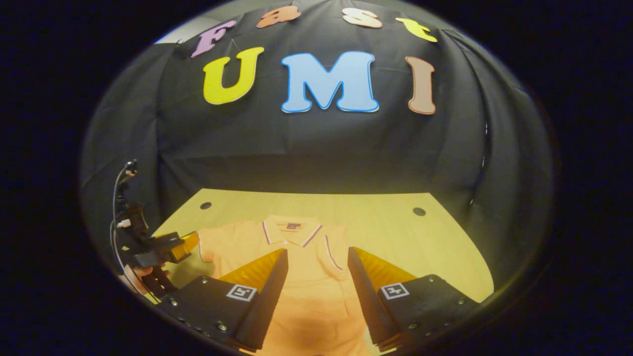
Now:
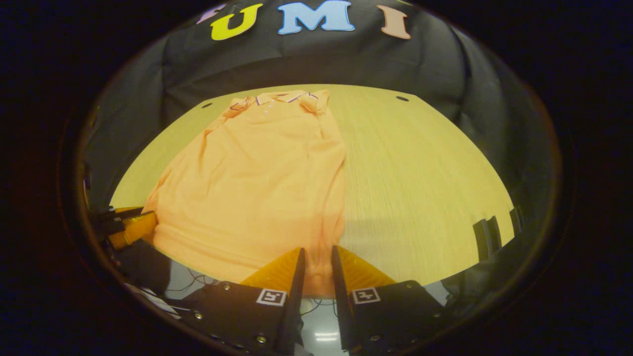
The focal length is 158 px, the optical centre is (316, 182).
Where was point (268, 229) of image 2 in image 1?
out of view
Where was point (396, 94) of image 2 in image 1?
[412, 203]
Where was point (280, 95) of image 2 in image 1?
[291, 227]
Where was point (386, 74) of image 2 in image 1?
[403, 176]
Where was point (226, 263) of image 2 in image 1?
out of view
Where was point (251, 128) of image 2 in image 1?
hidden
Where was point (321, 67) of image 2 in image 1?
[334, 173]
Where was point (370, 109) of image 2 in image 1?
[391, 255]
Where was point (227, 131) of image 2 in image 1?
hidden
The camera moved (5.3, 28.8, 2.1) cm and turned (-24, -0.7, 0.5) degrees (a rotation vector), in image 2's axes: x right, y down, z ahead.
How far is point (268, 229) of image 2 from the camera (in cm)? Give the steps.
Same point in image 1: out of view, so can't triangulate
Depth by eye ≈ 16.5 cm
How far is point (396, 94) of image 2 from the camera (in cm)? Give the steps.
Same point in image 1: (412, 203)
Lens distortion: too large to triangulate
Depth by eye ≈ 51.9 cm
